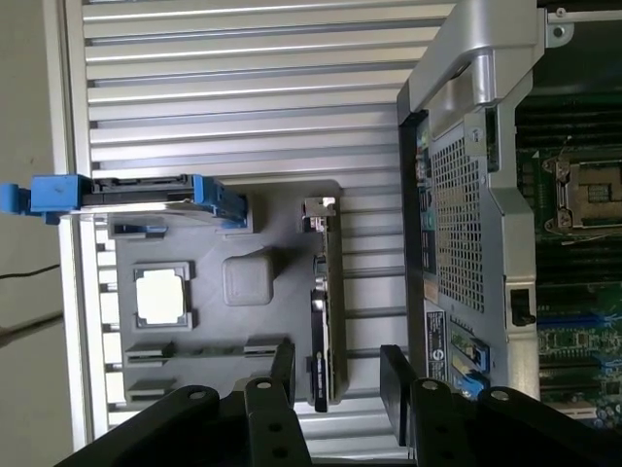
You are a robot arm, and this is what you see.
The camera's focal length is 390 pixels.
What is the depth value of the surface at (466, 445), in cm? 8.1 cm
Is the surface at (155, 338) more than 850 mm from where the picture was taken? no
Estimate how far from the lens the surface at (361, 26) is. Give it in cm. 36.6 cm
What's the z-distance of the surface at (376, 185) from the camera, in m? 0.370 m
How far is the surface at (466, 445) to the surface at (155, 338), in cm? 34.2 cm
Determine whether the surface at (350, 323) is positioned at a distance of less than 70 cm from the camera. yes
